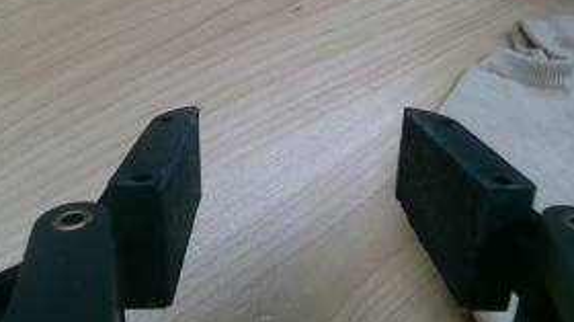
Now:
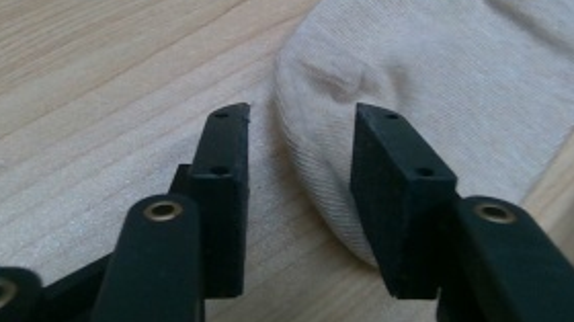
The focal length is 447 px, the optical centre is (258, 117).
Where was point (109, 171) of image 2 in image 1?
[134, 109]
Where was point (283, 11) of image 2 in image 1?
[242, 19]
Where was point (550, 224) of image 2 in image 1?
hidden
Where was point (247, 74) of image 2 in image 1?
[218, 55]
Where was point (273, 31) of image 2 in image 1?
[236, 31]
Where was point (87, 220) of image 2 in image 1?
[121, 134]
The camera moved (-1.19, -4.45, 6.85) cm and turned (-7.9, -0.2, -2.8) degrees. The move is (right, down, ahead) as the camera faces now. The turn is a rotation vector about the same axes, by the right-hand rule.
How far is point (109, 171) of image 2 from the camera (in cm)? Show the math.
In image 1: (134, 109)
Lens distortion: small
Without the rotation = (134, 109) rotated by (7.9, 0.2, 2.8) degrees = (136, 41)
Disparity in y = 41 − 171 = -130 px
Pixels from centre = 41 − 117 = -76 px
Depth = (focal length × move down − pixels from centre × move ahead) / disparity = (447 × (-4.45) − (-76) × 6.85) / (-130) = (-1989.15 − (-520.6)) / (-130) = -1468.55 / (-130) = 11.3 cm
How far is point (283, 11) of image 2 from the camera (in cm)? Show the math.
In image 1: (242, 19)
Lens distortion: small
Without the rotation = (242, 19) rotated by (7.9, 0.2, 2.8) degrees = (249, -49)
Disparity in y = -49 − 11 = -60 px
Pixels from centre = -49 − 117 = -166 px
Depth = (focal length × move down − pixels from centre × move ahead) / disparity = (447 × (-4.45) − (-166) × 6.85) / (-60) = (-1989.15 − (-1137.1)) / (-60) = -852.05 / (-60) = 14.2 cm
